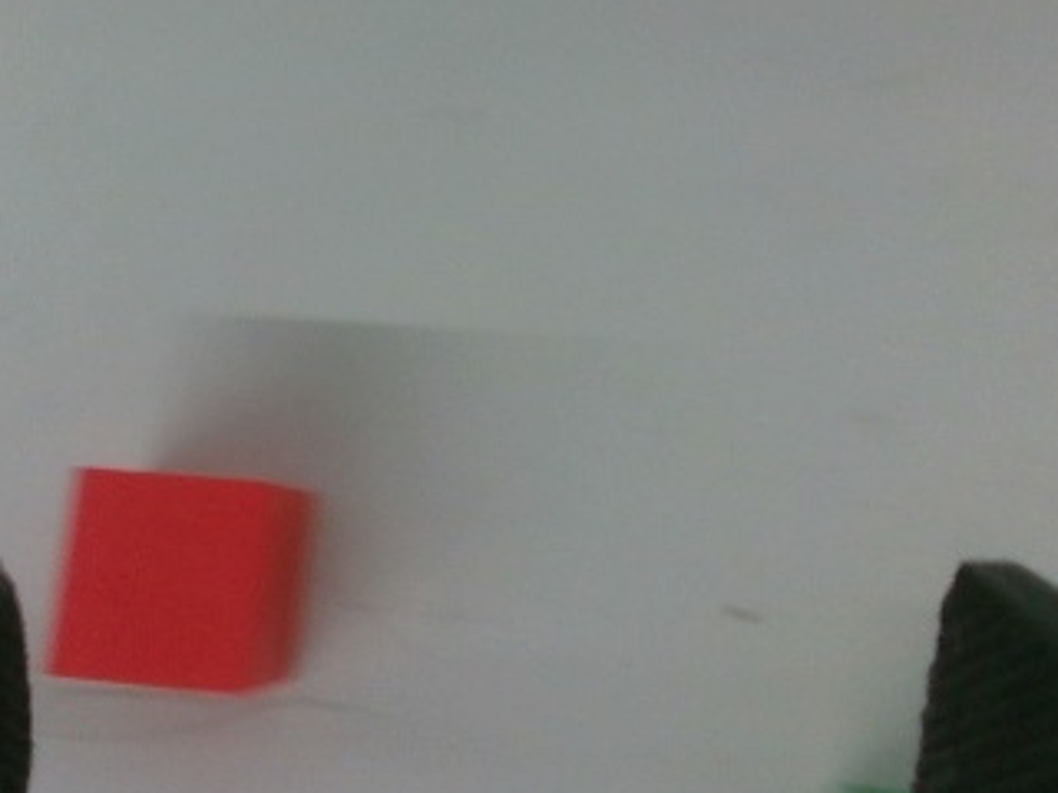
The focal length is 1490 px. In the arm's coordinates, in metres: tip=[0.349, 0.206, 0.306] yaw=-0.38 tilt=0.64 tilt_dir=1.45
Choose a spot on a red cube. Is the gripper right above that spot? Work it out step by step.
Red cube: at (183, 563)
Where the gripper would land: (627, 672)
Gap right in the image ≈ -0.101 m
Gap up in the image ≈ 0.023 m
Image right, in the arm's axes = (cos(yaw), sin(yaw)) = (cos(-0.38), sin(-0.38)) = (0.929, -0.371)
Image up, in the arm's axes = (-sin(yaw), cos(yaw)) = (0.371, 0.929)
Move = gap right × image right + gap up × image up = -0.101 × (0.929, -0.371) + 0.023 × (0.371, 0.929) = (-0.085, 0.059) m
New position = tip + move = (0.349, 0.206) + (-0.085, 0.059) = (0.264, 0.265) m
Distance to move = √((-0.085)² + 0.059²) = 0.103 m
Lined up (within 0.02 m)? 0.103 ≥ 0.02, so no
